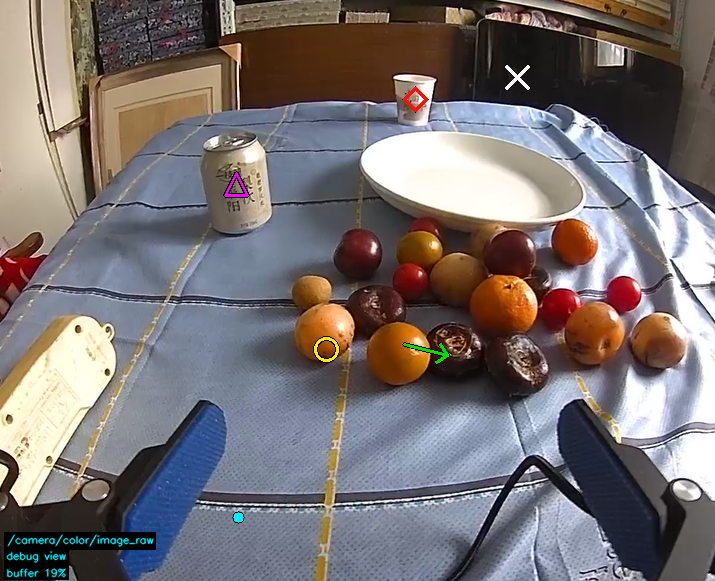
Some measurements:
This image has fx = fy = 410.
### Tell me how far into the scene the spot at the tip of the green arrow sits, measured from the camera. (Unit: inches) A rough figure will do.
9 inches

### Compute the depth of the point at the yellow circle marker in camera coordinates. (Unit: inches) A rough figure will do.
10 inches

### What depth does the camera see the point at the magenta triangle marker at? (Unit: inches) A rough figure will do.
14 inches

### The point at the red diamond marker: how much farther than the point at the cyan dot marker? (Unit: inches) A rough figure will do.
18 inches

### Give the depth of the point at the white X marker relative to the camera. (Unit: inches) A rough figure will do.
49 inches

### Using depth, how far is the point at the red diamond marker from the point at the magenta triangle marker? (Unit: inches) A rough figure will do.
16 inches

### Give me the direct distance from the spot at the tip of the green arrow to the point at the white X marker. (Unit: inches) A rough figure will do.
55 inches

